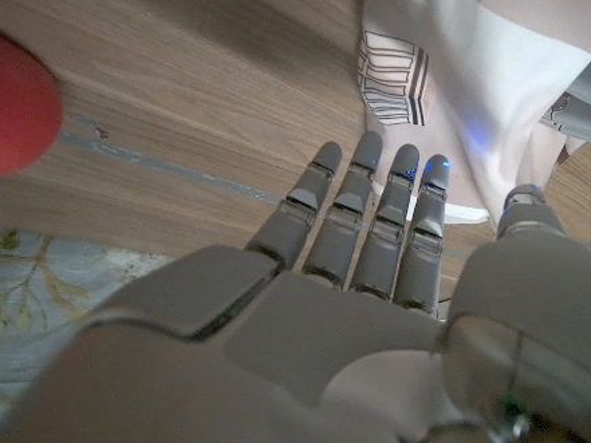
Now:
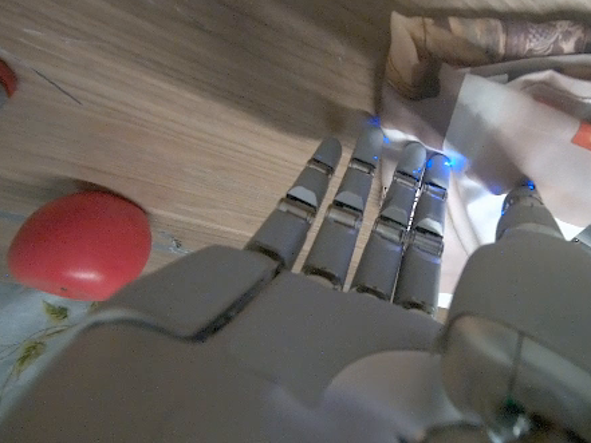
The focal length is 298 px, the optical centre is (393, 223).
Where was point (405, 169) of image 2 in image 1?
moved
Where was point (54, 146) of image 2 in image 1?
out of view
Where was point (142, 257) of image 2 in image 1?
[48, 125]
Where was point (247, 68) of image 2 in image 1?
out of view
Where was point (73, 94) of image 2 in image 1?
out of view
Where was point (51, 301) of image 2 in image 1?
out of view
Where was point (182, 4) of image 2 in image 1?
out of view
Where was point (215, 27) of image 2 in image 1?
out of view
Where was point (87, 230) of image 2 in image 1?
out of view
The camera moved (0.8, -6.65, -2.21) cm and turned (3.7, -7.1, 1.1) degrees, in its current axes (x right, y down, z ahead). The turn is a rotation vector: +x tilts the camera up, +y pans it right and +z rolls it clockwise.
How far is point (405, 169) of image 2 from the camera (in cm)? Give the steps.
Match in image 1: it moved, so can't triangulate
Estimated depth ~ 13.6 cm
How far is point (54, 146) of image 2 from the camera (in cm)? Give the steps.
Match in image 1: out of view, so can't triangulate
Estimated depth ~ 19.6 cm
